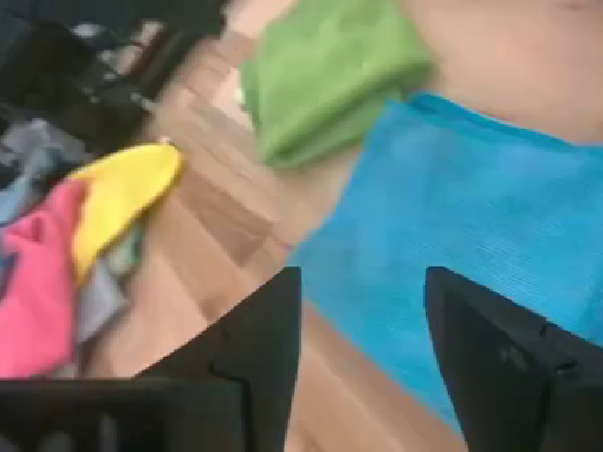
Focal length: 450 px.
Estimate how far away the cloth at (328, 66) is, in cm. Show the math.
Real span ~ 13.8 cm
Opposite edges: (256, 134), (395, 5)
Apparent span = sqrt((395 - 256)**2 + (134 - 5)**2) = 190 px
Depth = focal length * real span / apparent span = 450 * 13.8 / 190 = 32.7 cm
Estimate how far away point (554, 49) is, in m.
0.257
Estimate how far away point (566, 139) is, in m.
0.231
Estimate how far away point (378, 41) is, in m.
0.313
